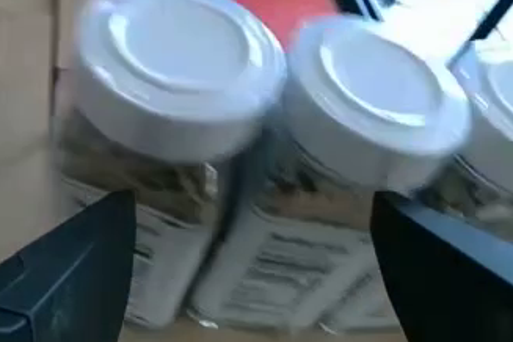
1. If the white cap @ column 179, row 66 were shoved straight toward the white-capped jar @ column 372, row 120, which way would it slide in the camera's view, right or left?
Right.
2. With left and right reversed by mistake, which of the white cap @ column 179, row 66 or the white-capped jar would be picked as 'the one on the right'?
The white cap.
